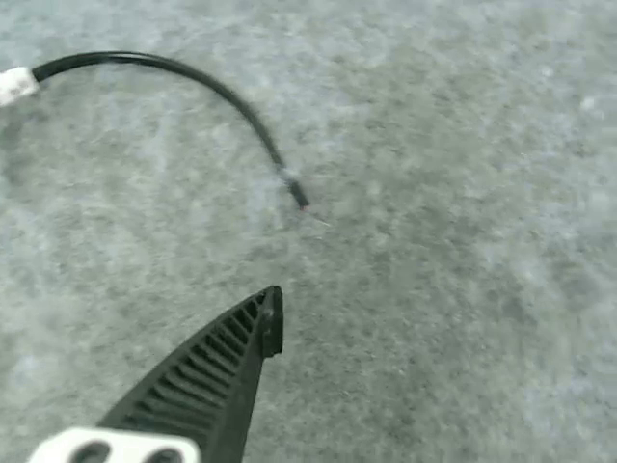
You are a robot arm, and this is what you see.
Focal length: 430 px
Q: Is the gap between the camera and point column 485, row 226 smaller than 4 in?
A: nope
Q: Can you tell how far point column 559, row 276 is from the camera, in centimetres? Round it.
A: approximately 16 cm
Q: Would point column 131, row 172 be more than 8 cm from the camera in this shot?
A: yep
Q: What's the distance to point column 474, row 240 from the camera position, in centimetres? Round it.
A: approximately 16 cm
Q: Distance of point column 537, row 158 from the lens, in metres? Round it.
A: approximately 0.17 m
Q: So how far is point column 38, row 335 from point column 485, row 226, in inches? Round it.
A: approximately 6 in
